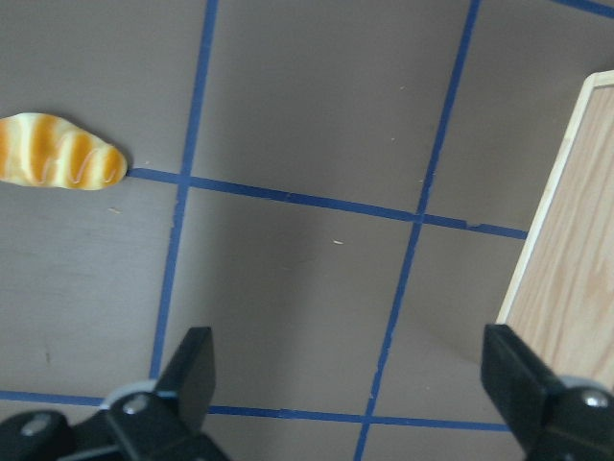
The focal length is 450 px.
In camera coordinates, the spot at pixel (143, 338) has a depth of 451 mm.
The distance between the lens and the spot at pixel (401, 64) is 431 mm.
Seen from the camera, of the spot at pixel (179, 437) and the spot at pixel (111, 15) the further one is the spot at pixel (111, 15).
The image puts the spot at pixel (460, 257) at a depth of 487 mm.
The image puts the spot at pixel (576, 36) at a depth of 451 mm.
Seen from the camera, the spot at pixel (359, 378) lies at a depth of 501 mm.
